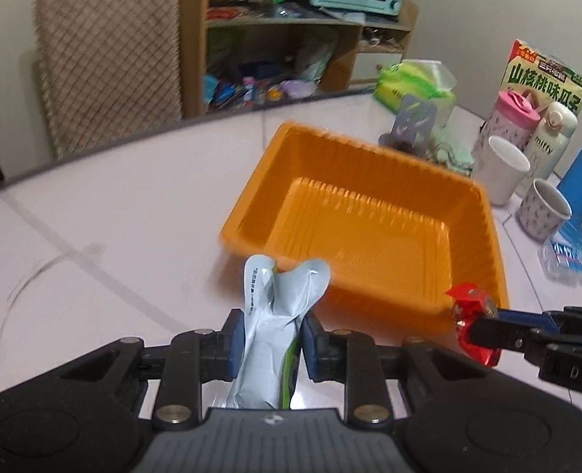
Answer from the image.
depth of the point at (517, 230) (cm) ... 46.1
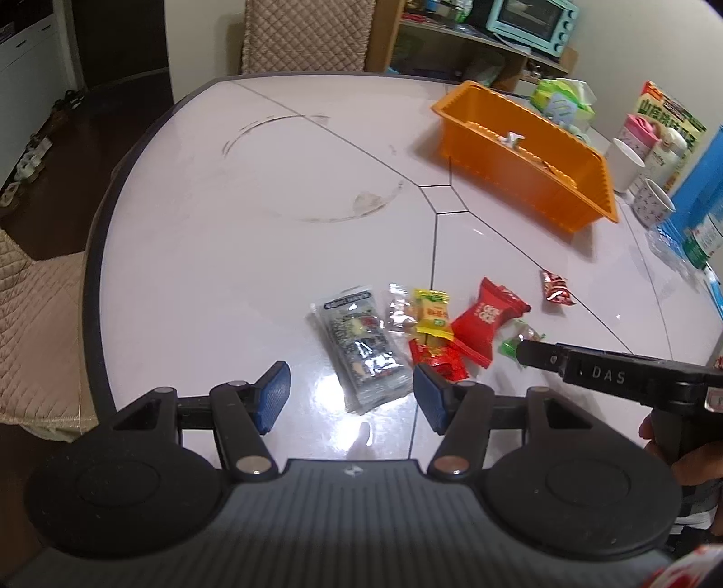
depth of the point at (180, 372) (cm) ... 22.1
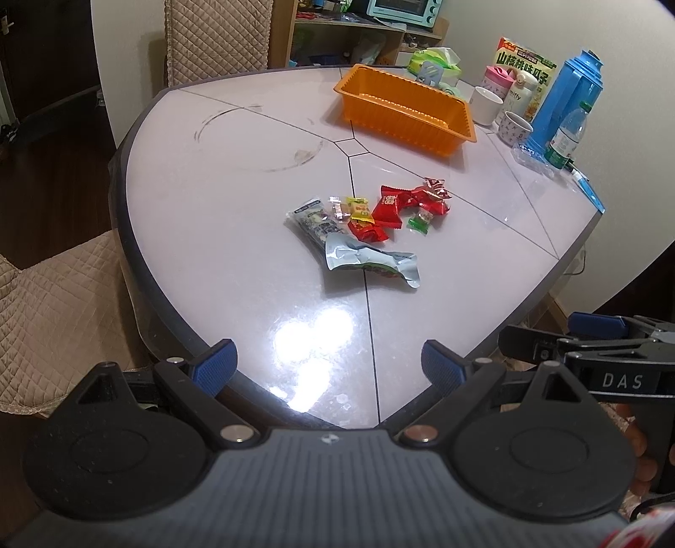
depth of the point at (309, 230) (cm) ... 36.8
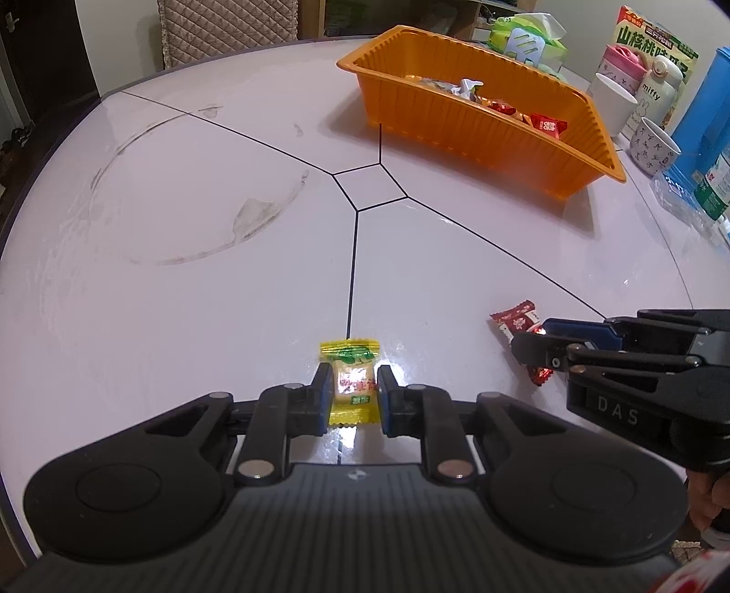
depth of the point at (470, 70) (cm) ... 36.4
